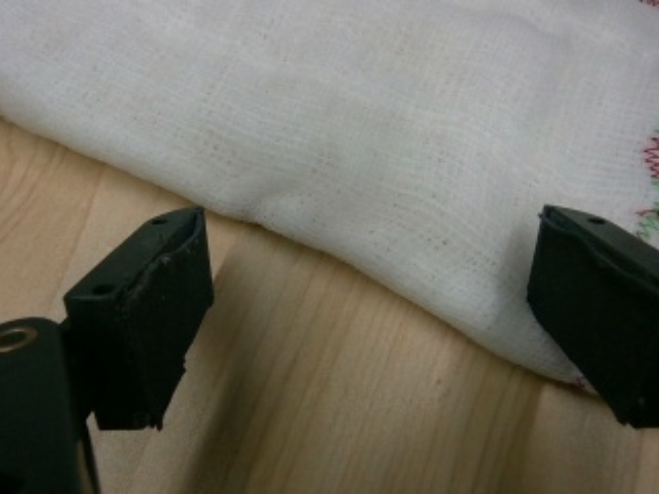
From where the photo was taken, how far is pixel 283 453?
0.302 ft

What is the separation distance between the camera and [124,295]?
0.210 ft

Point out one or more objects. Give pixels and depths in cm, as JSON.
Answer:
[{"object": "cloth", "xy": [347, 134], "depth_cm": 10.8}]

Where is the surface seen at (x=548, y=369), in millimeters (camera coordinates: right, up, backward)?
(48, -27, -96)

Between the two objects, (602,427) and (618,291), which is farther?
(602,427)

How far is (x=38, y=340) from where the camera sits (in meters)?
0.062

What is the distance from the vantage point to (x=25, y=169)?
0.378 feet

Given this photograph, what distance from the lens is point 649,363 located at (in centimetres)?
6.4

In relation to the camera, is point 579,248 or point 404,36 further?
point 404,36

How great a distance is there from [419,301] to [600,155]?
0.061 m

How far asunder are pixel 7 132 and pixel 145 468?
9.3cm

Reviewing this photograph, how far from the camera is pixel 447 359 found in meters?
0.099

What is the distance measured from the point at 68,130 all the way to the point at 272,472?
94mm

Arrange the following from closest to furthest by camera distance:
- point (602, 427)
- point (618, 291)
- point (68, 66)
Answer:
point (618, 291) → point (602, 427) → point (68, 66)

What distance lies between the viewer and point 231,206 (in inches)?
4.27

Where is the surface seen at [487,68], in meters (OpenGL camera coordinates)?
(0.041, 0.047, -0.115)

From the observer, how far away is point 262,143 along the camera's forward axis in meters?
0.107

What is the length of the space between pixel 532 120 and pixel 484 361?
2.46 inches
